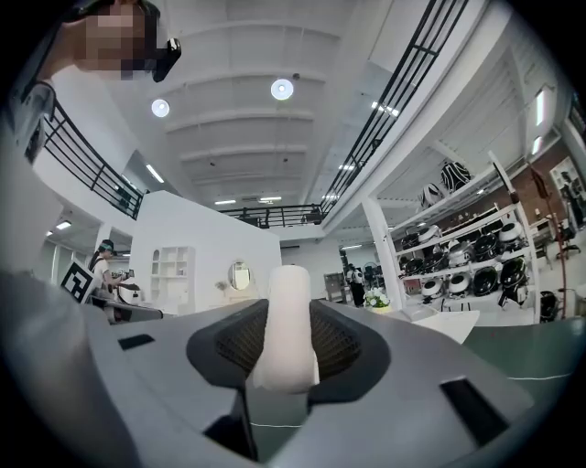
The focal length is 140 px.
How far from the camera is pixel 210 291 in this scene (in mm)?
2478

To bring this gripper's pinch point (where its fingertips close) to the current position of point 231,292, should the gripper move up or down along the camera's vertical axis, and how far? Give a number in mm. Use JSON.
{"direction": "down", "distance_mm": 1143}

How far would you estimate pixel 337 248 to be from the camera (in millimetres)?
6004

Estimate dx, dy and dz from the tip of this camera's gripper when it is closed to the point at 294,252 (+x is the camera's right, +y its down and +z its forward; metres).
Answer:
(0.105, 0.778, 5.607)

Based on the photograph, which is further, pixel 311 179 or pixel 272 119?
pixel 311 179

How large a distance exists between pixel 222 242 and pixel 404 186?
440.0 cm

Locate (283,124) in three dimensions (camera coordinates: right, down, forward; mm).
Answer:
(-326, -4108, 4468)

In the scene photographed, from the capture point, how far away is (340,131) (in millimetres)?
4765

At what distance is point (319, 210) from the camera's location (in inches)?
215.64

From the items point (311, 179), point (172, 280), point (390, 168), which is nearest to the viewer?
point (390, 168)

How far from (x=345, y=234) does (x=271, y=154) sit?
4.692 meters

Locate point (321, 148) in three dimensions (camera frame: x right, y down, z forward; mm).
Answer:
(1061, -3007, 4429)

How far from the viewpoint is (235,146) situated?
16.526 feet

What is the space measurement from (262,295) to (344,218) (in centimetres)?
268.4

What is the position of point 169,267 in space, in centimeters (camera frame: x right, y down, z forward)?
(-267.7, 75.9, 241.1)

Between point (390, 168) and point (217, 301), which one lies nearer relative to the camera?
point (390, 168)

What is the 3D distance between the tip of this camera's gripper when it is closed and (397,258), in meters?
2.798

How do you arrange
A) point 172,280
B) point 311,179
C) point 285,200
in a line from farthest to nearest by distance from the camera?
point 285,200 > point 311,179 > point 172,280

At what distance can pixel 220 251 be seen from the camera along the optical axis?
2.778 metres

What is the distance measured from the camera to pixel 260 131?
460.5 cm

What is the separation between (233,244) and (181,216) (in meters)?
1.589

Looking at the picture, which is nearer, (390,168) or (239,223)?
(390,168)

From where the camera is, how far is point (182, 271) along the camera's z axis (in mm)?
2391

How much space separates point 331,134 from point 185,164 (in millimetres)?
6282

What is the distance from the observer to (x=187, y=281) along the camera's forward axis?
7.498 feet

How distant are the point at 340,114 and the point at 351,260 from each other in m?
5.789

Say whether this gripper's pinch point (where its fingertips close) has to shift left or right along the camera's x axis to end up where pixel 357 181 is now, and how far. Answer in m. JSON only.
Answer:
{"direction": "right", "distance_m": 1.365}
